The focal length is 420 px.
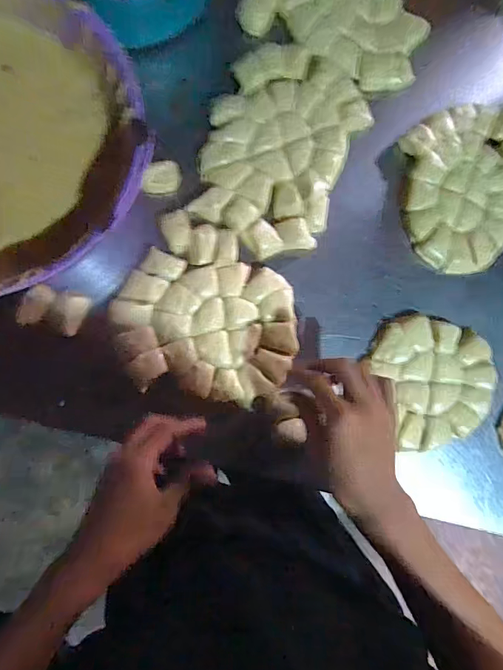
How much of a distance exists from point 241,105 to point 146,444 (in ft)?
1.259

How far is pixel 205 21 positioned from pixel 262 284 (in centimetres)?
31.3

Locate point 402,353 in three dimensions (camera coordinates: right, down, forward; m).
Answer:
(0.177, 0.022, 0.490)

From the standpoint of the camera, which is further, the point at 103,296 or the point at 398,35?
the point at 398,35

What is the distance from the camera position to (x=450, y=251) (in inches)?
20.07

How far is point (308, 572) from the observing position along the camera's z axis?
0.390 meters

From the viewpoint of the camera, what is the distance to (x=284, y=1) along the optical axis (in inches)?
19.23

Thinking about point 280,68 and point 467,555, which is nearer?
point 280,68

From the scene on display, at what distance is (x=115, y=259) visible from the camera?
0.455 m

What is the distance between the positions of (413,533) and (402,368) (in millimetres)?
190

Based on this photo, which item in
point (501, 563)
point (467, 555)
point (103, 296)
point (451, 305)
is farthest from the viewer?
point (501, 563)

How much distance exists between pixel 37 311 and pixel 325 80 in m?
0.417

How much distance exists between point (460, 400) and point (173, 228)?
1.280 feet

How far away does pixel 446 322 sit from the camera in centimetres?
50.2

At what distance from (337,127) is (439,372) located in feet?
1.019

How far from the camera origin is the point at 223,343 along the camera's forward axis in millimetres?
458

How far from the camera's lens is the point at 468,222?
1.678 feet

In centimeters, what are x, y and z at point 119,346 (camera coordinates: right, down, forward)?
(-13.9, 1.2, 44.0)

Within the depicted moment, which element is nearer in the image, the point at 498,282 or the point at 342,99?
the point at 342,99

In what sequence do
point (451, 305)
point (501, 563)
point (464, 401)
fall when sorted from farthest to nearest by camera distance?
point (501, 563) > point (451, 305) > point (464, 401)

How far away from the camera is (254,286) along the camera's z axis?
0.468 m

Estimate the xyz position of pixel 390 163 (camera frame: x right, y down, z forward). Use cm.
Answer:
(17.2, -21.2, 51.9)

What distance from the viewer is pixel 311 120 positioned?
0.484 m
